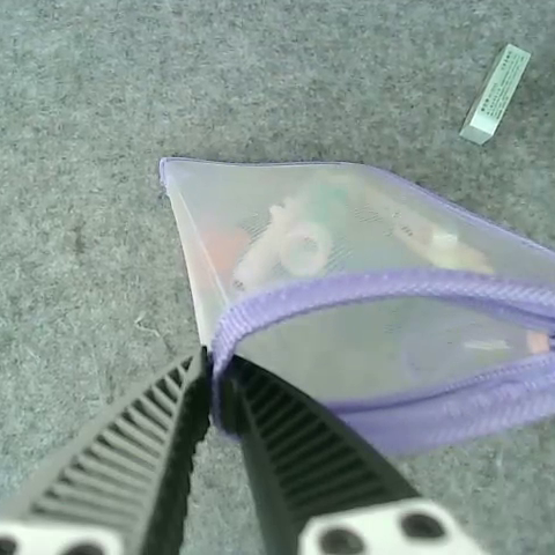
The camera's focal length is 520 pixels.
**Question:** What's the small green eraser's width? (Unit: m) Round it. Use a full sentence.
**Answer:** The small green eraser has a width of 0.02 metres.

**Question:** Where along the depth axis is the small green eraser, counting from the camera? (Unit: m) Round it. Use a full sentence.
**Answer:** The range from the camera to the small green eraser is 0.32 metres.

